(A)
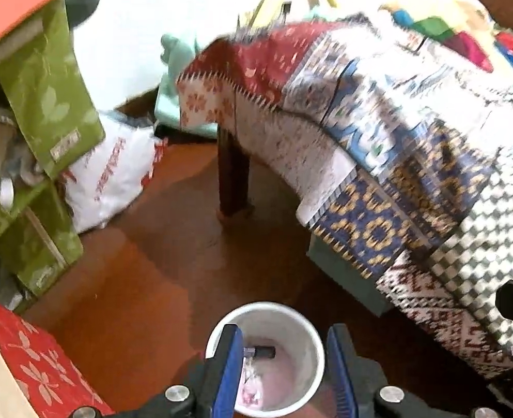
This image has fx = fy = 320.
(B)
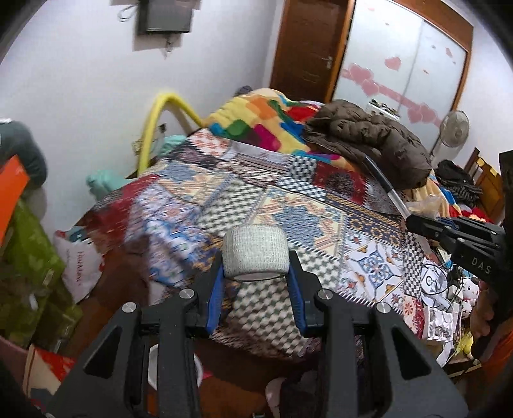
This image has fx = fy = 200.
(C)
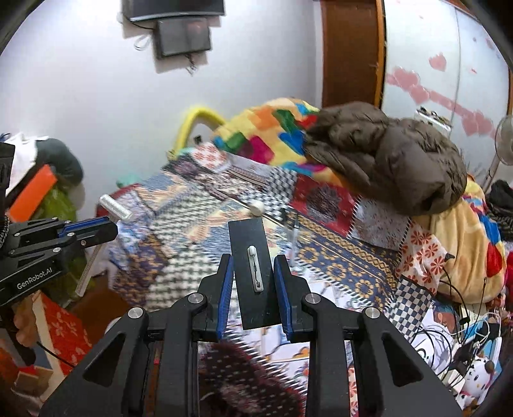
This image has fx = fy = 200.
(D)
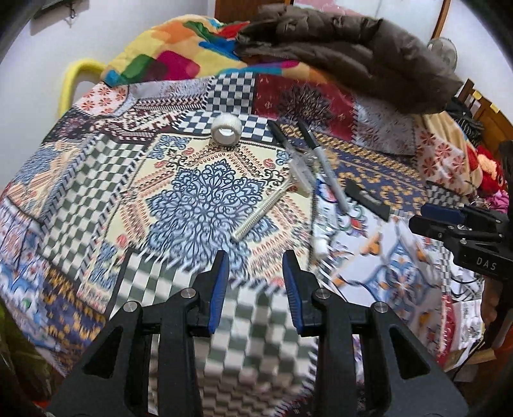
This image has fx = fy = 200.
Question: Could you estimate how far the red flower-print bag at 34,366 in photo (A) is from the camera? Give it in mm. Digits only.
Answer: 356

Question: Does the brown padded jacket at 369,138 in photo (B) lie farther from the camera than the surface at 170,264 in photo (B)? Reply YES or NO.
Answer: YES

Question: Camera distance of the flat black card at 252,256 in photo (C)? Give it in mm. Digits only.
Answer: 122

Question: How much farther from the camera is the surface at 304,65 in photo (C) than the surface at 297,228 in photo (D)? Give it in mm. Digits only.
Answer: 1732

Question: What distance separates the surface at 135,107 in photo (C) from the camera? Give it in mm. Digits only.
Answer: 959

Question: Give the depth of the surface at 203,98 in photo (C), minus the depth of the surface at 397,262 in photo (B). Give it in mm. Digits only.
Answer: 870

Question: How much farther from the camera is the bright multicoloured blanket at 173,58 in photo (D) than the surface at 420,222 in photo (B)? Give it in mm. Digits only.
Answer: 228

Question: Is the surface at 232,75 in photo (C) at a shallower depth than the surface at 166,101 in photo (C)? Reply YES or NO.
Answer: NO

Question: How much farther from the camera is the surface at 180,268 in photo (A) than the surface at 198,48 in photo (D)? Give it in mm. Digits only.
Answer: 350

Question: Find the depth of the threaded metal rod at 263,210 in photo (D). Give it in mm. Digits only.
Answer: 198

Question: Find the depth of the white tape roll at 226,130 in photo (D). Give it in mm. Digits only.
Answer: 224

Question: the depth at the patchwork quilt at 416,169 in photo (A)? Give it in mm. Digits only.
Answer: 361

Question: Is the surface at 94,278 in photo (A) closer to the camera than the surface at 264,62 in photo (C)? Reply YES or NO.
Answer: YES

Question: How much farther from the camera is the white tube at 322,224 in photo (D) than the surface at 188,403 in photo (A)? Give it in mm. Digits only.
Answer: 126

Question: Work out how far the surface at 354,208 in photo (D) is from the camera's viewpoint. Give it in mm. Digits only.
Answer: 215

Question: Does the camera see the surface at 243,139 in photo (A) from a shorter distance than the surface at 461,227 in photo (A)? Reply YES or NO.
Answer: NO

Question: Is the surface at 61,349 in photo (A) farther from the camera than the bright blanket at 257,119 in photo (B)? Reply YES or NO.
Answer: NO

